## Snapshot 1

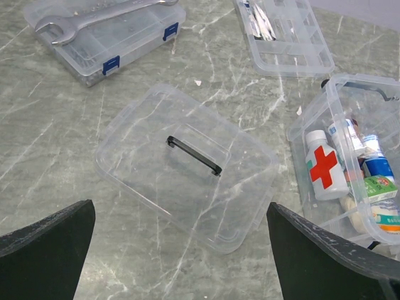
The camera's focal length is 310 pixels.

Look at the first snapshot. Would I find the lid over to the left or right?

right

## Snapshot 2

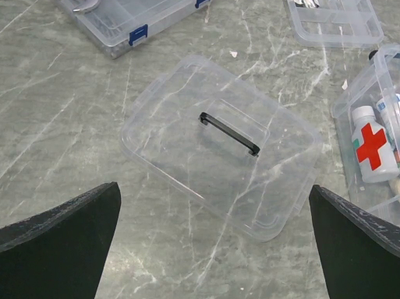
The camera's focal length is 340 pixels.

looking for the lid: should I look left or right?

right

